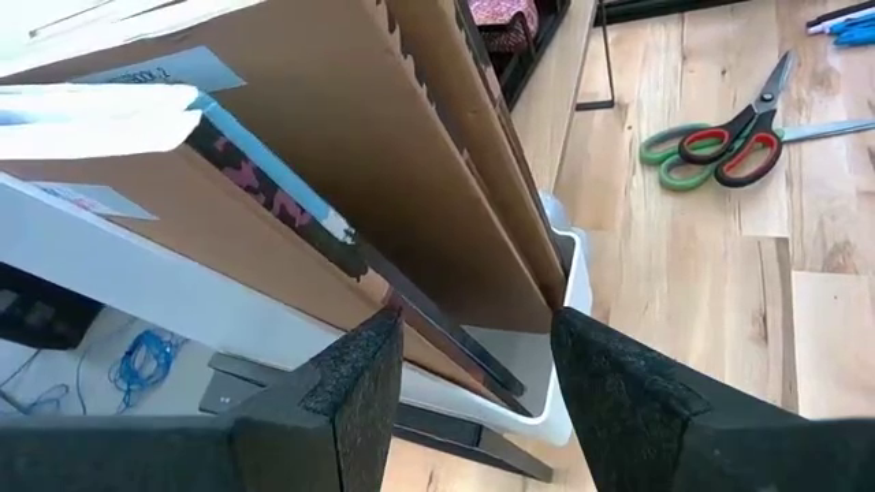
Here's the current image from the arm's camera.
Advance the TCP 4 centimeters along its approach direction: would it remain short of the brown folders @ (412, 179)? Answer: No
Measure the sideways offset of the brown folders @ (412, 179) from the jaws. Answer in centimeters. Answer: left by 2
